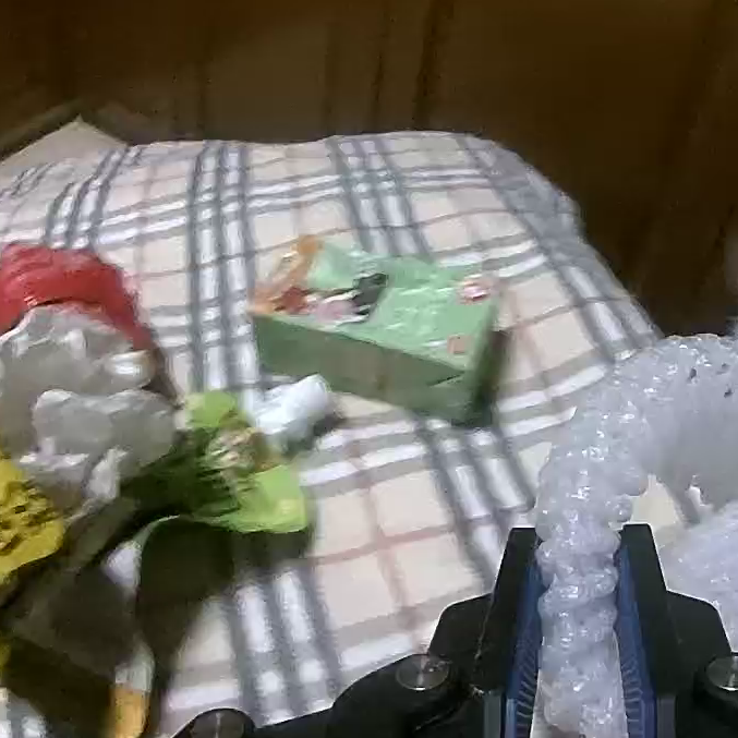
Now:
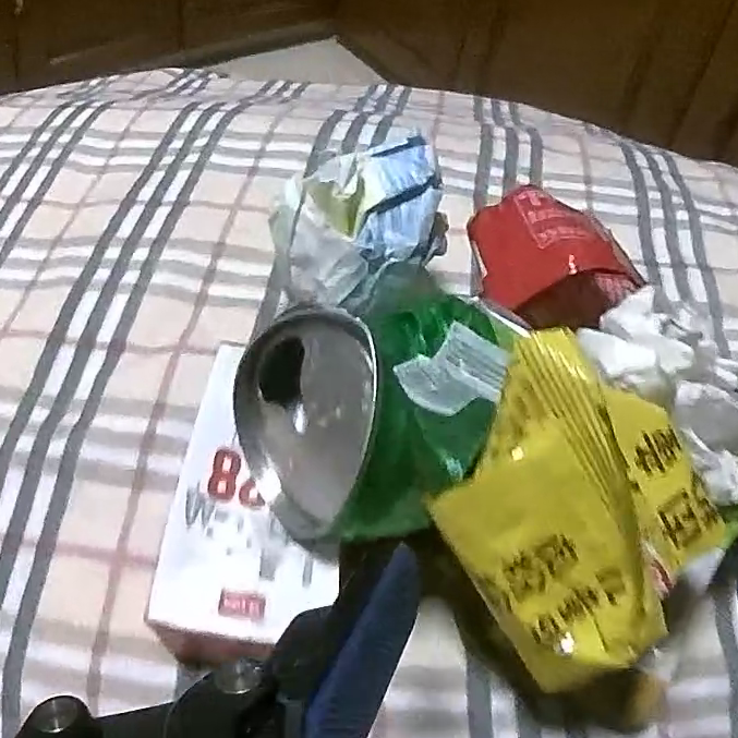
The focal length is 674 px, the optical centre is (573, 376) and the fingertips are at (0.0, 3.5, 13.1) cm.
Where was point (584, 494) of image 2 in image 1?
out of view
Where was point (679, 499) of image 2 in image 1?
out of view
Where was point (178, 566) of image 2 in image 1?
out of view
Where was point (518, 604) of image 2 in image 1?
out of view
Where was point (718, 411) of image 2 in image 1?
[68, 414]
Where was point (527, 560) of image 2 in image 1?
out of view
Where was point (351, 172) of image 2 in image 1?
out of view
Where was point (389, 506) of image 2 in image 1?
out of view
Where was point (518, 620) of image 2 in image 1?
out of view
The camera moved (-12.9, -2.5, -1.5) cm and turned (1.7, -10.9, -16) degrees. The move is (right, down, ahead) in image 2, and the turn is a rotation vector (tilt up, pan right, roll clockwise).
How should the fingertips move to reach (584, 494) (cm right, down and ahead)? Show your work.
Same point in image 1: out of view, so can't triangulate
Depth by eye ≈ 12.6 cm
Right of the camera = (x - centre x) · depth / focal length = (584 - 573) · 12.6 / 674 = 0.2 cm
Down from the camera = (y - centre y) · depth / focal length = (494 - 376) · 12.6 / 674 = 2.2 cm
Offset = (right, down, depth) - fingertips = (0.2, 2.2, 12.6) - (0.0, 3.5, 13.1) = (0.2, -1.3, -0.5) cm
Between the fingers? maybe
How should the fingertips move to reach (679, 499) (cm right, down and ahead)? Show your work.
Same point in image 1: out of view, so can't triangulate
Depth by eye ≈ 13.7 cm
Right of the camera = (x - centre x) · depth / focal length = (679 - 573) · 13.7 / 674 = 2.2 cm
Down from the camera = (y - centre y) · depth / focal length = (499 - 376) · 13.7 / 674 = 2.5 cm
Offset = (right, down, depth) - fingertips = (2.2, 2.5, 13.7) - (0.0, 3.5, 13.1) = (2.2, -1.0, 0.6) cm
Between the fingers? maybe
